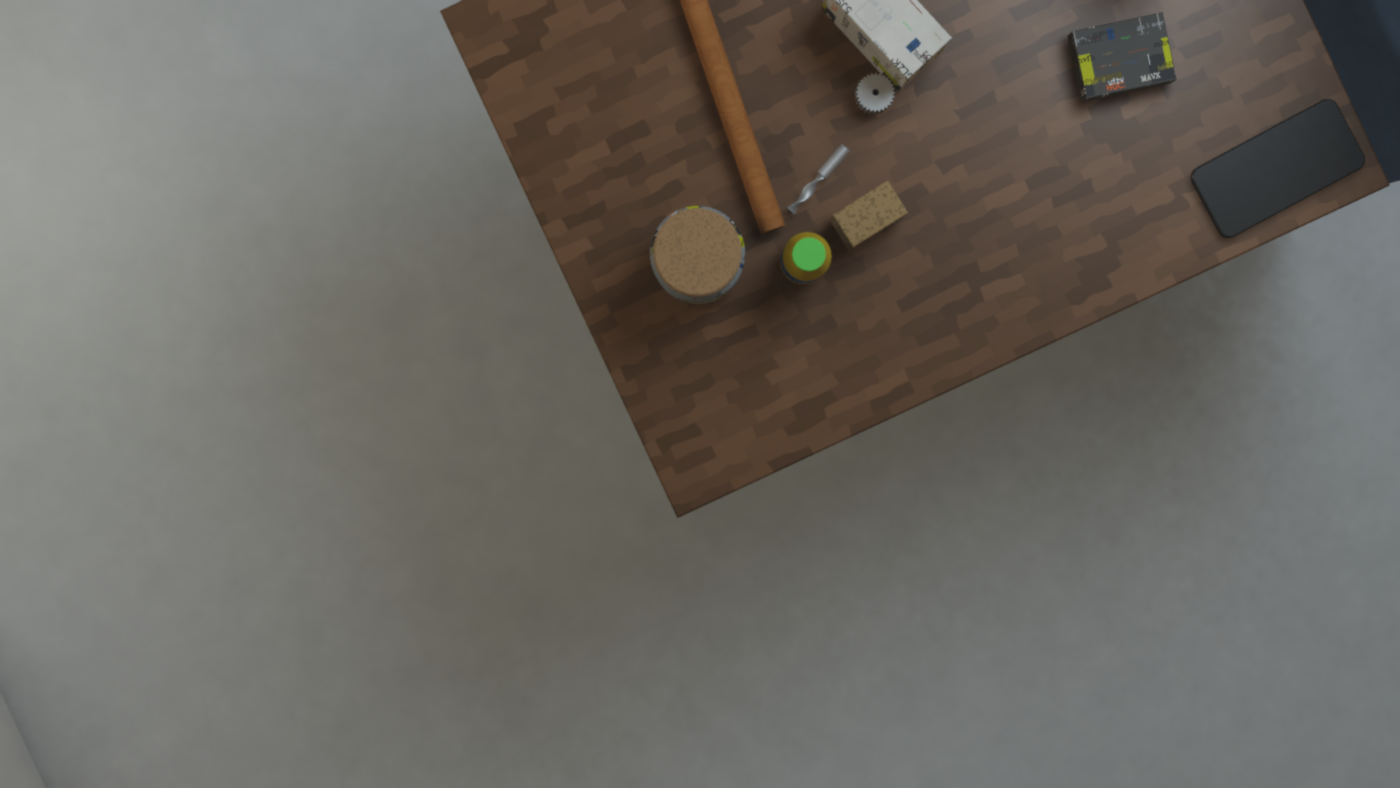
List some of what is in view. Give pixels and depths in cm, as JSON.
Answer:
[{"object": "jar", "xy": [697, 254], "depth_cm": 174.5}]

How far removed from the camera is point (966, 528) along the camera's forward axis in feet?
8.16

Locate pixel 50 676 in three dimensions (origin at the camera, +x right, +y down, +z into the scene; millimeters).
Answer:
(-845, 368, 2497)

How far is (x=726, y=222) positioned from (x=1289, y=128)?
0.56 metres

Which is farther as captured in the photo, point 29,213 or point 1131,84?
point 29,213

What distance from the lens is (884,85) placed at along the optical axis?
1827 mm

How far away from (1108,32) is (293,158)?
1.13 metres

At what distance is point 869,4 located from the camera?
176.4 centimetres

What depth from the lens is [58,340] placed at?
249.2 centimetres

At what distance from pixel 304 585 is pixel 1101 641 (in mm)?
1037

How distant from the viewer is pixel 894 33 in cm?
176.5

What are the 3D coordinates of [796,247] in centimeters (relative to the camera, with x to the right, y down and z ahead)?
(8.7, -13.3, 173.9)

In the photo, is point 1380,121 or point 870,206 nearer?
point 870,206

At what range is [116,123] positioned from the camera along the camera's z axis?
248.8 cm

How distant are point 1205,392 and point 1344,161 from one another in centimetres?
68.2

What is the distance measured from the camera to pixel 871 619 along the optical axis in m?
2.49

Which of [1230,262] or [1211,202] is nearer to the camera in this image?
[1211,202]

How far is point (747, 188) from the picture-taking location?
183.3cm
